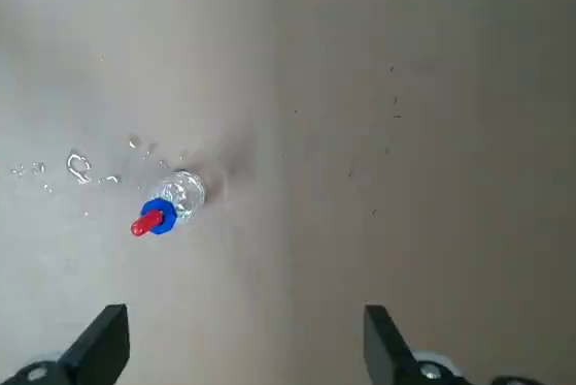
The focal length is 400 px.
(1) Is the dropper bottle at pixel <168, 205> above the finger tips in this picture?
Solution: yes
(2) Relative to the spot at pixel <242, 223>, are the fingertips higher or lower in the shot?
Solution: lower
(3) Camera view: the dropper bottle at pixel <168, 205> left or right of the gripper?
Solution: left
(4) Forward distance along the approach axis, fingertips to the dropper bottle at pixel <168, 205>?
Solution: 0.241 m
